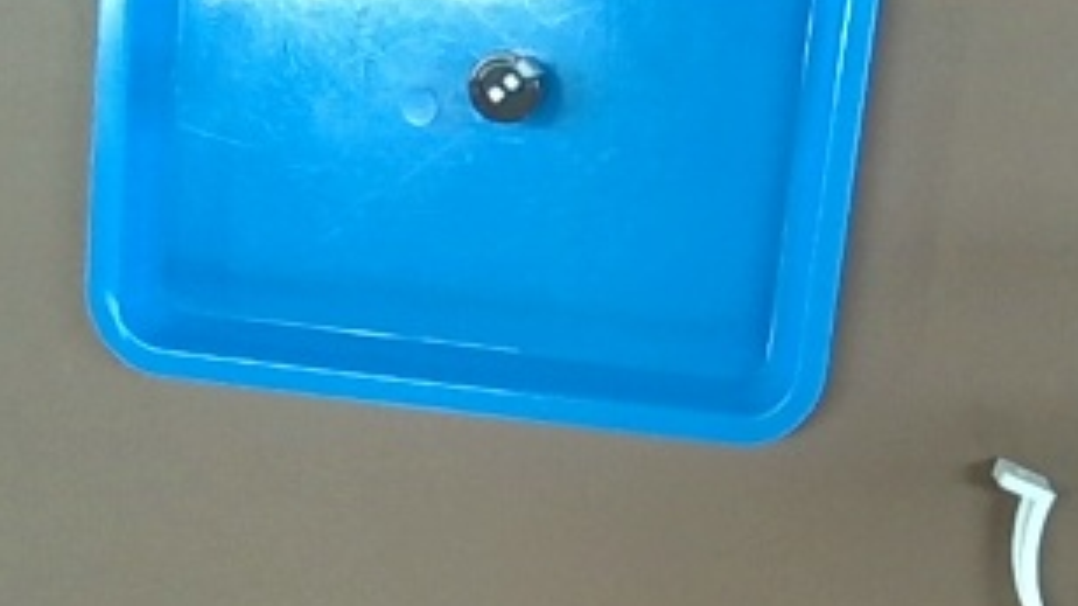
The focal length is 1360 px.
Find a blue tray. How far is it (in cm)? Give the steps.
Position in the image: (320, 218)
Opposite edges: (99, 63), (857, 149)
Apparent size = sqrt((857 - 99)**2 + (149 - 63)**2) = 763 px
True size ~ 33.1 cm
Depth = focal length * true size / apparent size = 1360 * 33.1 / 763 = 59.0 cm
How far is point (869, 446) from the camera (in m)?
0.64
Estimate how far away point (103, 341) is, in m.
0.63
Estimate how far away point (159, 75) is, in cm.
60.4
